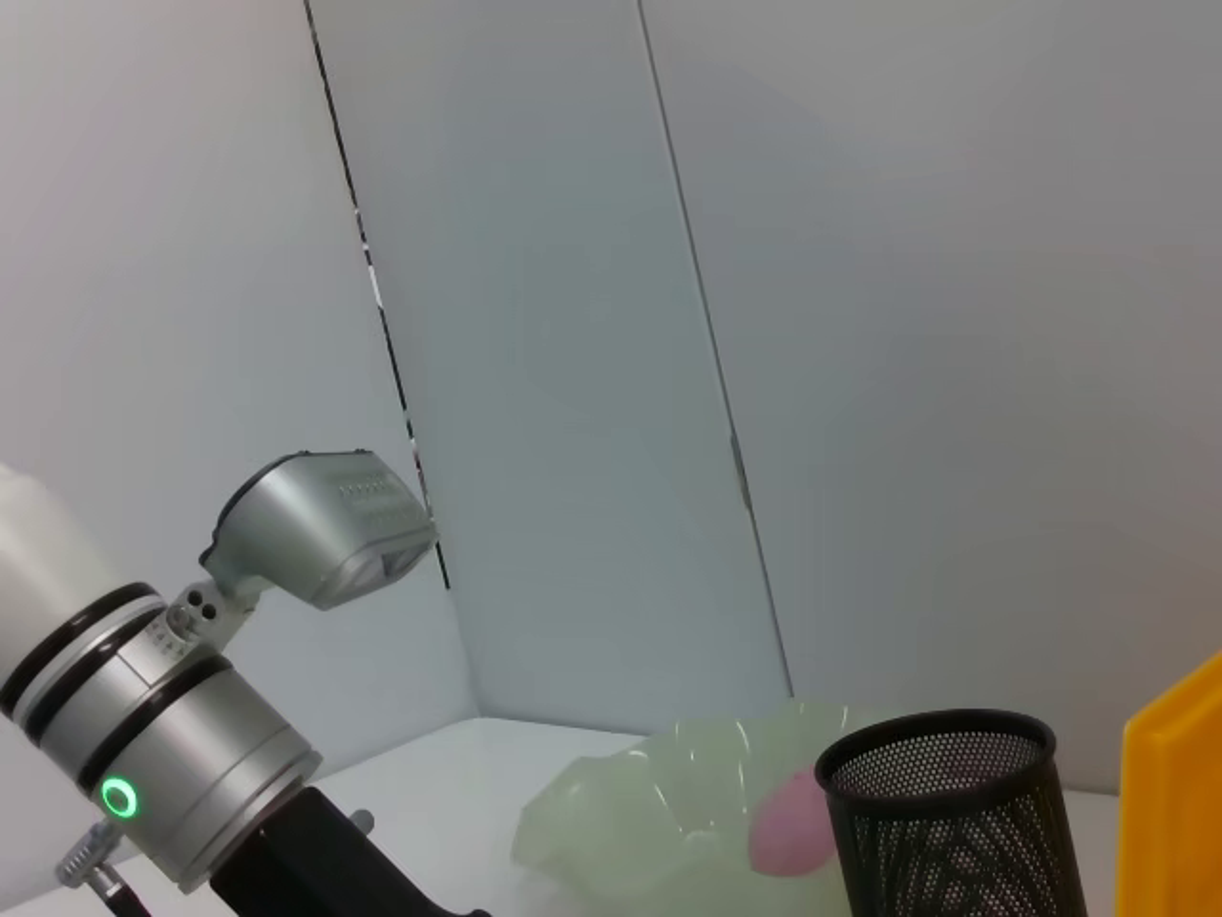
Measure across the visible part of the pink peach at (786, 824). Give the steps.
True span ≈ 4.0 cm
Opposite edges: (778, 789), (798, 876)
Span in the image = sqrt((798 - 778)^2 + (876 - 789)^2) = 89 px
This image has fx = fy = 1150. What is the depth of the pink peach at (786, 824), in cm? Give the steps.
Distance = focal length * true span / span in the image = 1150 * 4.0 / 89 = 51.7 cm
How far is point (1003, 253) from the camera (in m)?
0.565
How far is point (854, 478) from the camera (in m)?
0.665
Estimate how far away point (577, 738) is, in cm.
90.2
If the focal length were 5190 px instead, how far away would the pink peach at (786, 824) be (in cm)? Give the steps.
Distance = focal length * true span / span in the image = 5190 * 4.0 / 89 = 233.3 cm
